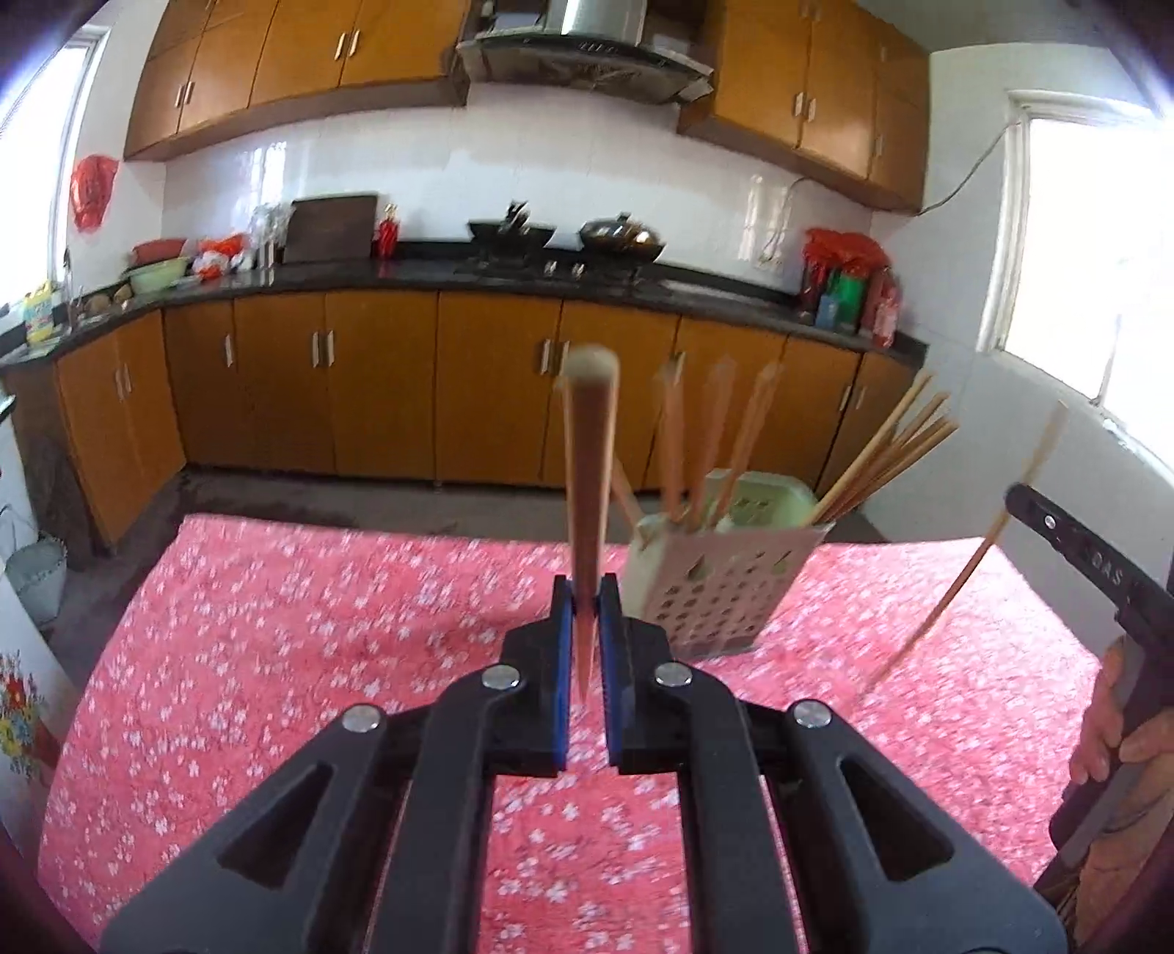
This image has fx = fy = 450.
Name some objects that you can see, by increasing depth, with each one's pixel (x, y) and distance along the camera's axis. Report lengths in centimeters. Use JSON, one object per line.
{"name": "white plastic basket", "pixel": [715, 592], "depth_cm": 28.8}
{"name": "wooden cabinet", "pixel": [282, 357], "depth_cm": 118.0}
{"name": "wooden cabinet", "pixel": [381, 346], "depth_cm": 122.6}
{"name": "wooden cabinet", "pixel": [494, 353], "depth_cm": 129.5}
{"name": "wooden cabinet", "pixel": [643, 342], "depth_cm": 133.3}
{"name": "wooden cabinet", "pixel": [701, 344], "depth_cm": 135.7}
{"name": "wooden cabinet", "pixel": [881, 381], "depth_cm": 148.6}
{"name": "wooden cabinet", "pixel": [812, 393], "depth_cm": 149.2}

